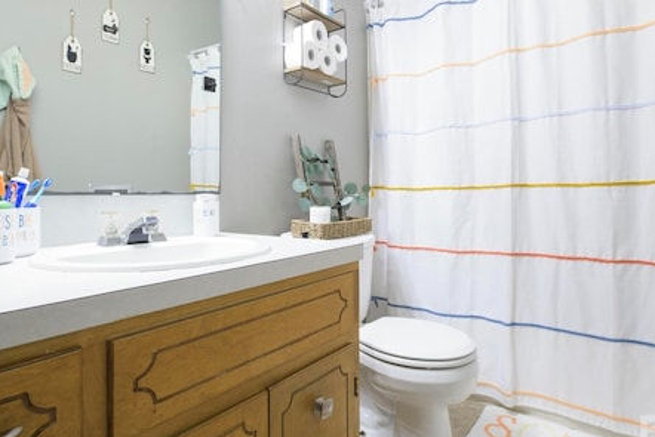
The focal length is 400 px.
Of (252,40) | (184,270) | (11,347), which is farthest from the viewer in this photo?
(252,40)

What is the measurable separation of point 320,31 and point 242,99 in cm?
46

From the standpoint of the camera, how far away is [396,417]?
1499 millimetres

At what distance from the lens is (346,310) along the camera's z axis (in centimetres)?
100

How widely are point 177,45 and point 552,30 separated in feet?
4.69

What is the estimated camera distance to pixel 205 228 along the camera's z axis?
47.3 inches

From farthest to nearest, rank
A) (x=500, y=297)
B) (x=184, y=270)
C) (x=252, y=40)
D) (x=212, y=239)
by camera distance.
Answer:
(x=500, y=297), (x=252, y=40), (x=212, y=239), (x=184, y=270)

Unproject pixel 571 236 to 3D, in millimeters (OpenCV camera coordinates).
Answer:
(951, 63, 1593)

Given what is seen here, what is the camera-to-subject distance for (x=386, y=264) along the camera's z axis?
204 cm

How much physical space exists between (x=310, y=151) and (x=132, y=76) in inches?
29.7

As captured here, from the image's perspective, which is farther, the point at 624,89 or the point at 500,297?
the point at 500,297

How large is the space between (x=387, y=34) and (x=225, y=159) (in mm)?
1136

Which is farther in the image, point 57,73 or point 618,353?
point 618,353

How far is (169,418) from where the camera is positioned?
2.06 feet

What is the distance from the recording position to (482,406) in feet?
5.94

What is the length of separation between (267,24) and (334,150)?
60cm

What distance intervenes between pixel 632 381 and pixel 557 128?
966mm

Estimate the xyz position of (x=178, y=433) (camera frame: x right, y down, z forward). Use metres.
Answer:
(-0.23, 0.33, 0.65)

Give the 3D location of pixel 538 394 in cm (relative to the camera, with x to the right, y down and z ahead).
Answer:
(84, 70, 169)

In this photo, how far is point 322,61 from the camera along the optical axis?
1545 mm

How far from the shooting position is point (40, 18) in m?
0.89

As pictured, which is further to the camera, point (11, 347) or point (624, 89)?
point (624, 89)

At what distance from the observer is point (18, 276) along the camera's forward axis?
0.65 m
